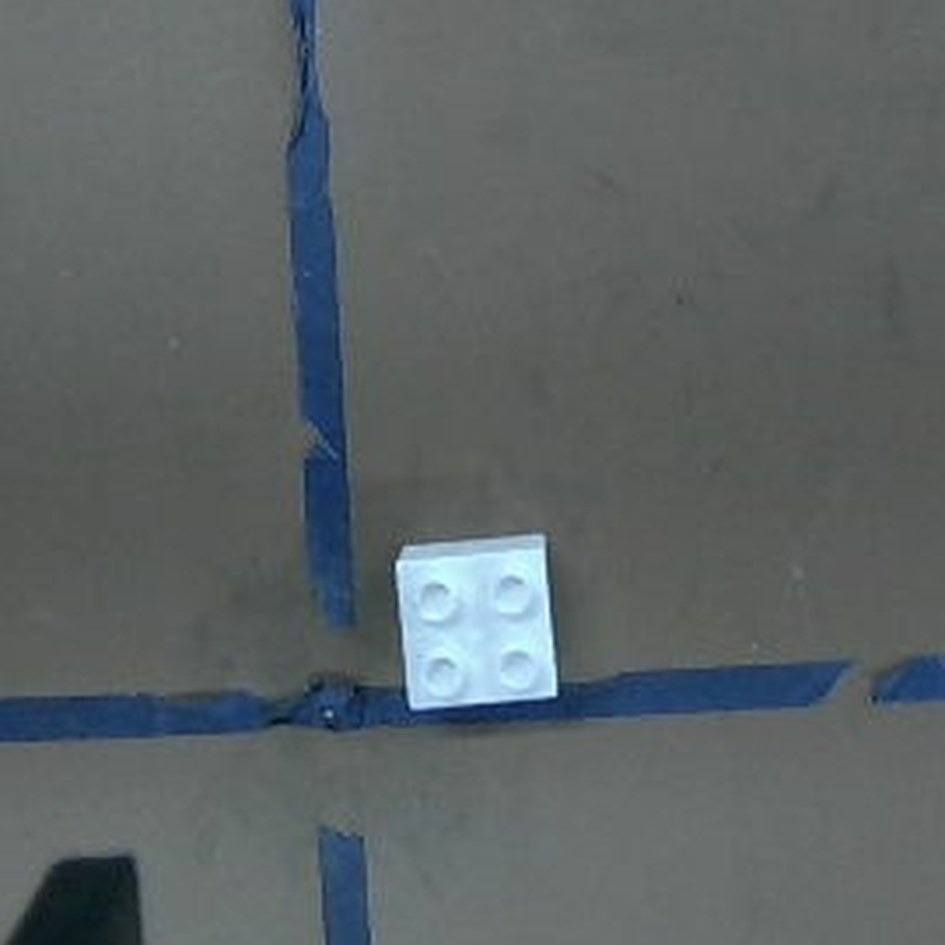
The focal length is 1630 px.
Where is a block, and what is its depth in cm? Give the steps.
Location: (474, 600)
Endpoints: (469, 540), (484, 704)
Size in pixels = sqrt((484 - 469)^2 + (704 - 540)^2) = 165 px
True size: about 3.5 cm
Distance from the camera = focal length * true size / size in pixels = 1630 * 3.5 / 165 = 34.6 cm
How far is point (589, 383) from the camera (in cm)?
36.2
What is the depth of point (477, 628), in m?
0.343
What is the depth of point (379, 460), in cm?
36.4
